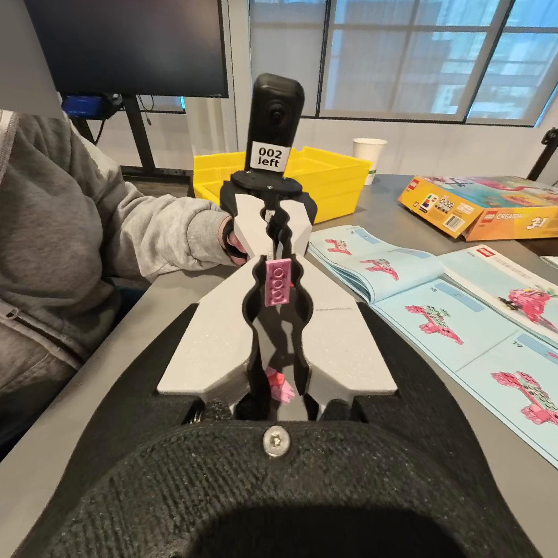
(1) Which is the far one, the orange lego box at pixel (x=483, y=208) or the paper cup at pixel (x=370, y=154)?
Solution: the paper cup
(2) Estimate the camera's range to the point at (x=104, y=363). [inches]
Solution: 8 inches
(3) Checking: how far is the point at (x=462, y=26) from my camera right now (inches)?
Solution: 83 inches
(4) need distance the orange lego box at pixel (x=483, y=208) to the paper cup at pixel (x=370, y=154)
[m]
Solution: 0.34 meters
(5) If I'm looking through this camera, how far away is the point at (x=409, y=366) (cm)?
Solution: 7 centimeters
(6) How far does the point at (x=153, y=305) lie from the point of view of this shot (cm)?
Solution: 28 centimeters
